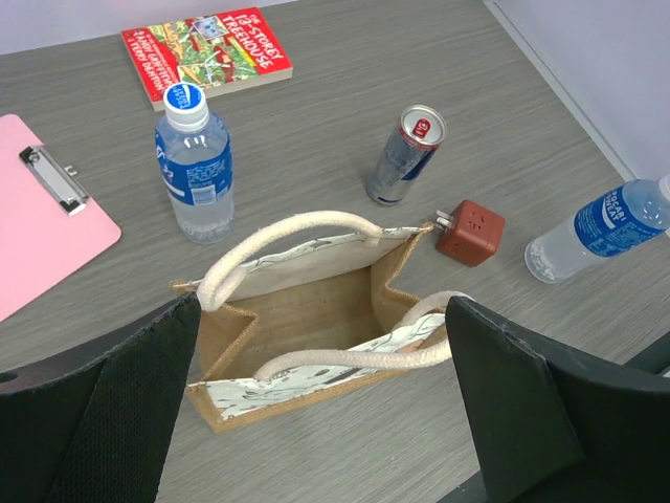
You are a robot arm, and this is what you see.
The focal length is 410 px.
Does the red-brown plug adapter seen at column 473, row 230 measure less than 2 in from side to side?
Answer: Nope.
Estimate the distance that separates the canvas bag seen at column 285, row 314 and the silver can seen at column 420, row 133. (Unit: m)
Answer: ~0.241 m
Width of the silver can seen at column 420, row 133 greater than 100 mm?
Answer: Nope.
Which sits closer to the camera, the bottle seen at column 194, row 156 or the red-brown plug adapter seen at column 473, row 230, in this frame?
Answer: Pretty sure it's the bottle.
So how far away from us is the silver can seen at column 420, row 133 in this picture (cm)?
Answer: That's 42.5 cm.
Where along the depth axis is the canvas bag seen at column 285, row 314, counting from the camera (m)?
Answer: I'd estimate 0.454 m.
